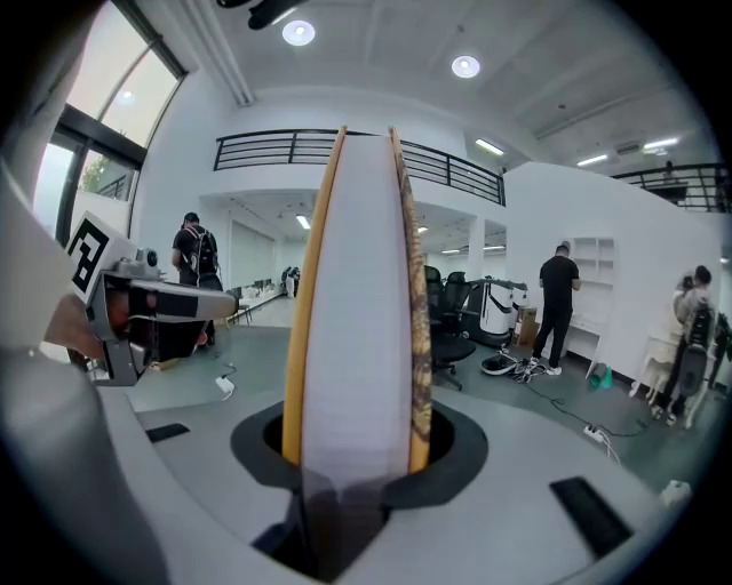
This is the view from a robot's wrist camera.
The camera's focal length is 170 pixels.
**Estimate the distance between the camera and point [268, 227]. (in metres) Leave out the unit.**
5.34

**Is point [472, 331] further back in the scene than point [263, 299]?**
Nope.

**Distance of point [519, 271] from the lens in metres? Leave out the unit.**
2.72

**Which has the larger depth value, point [261, 307] or point [469, 390]?**
point [261, 307]

**How far away from the viewer does point [232, 168] sit in metres? Leave out the unit.**
2.09

**how far is point [519, 271] from point [268, 227] in real life
(in metres) Leave out the unit.**
7.17

**In three-dimensional space, how far apart are point [472, 331] and point [261, 307] in metres? Leave out the unit.**
5.84

**How far do you reckon point [469, 390] is from point [263, 299] in metres? Leave out the unit.**
6.11

